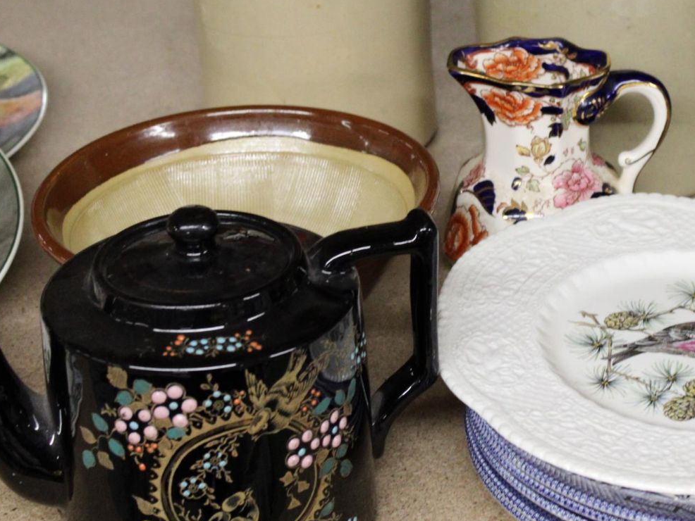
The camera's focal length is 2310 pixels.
Taking its longest dimension, the brown glazed mixing bowl at pixel [234, 174] measures about 0.218 m.
The physical length of the teapot lid at pixel [196, 268] comes to roughly 0.091 m.
In camera coordinates, the black teapot at pixel [203, 404] has a depth of 0.962 m.
Along the camera's viewing axis, the teapot lid at pixel [196, 268] is 0.975 m out.
